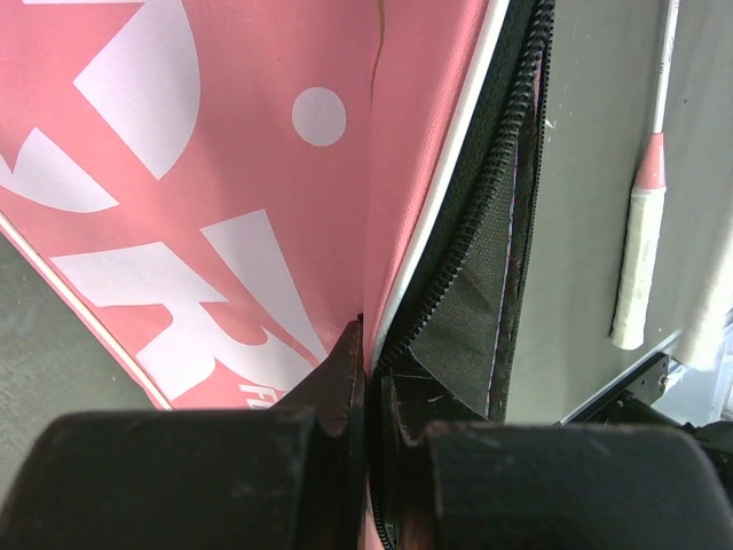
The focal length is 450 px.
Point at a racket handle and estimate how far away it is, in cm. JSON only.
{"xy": [641, 252], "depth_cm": 39.4}
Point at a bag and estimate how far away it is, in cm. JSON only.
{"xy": [229, 172], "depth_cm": 19.8}
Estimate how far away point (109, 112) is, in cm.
17.6
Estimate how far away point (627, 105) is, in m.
0.343
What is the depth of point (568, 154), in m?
0.328
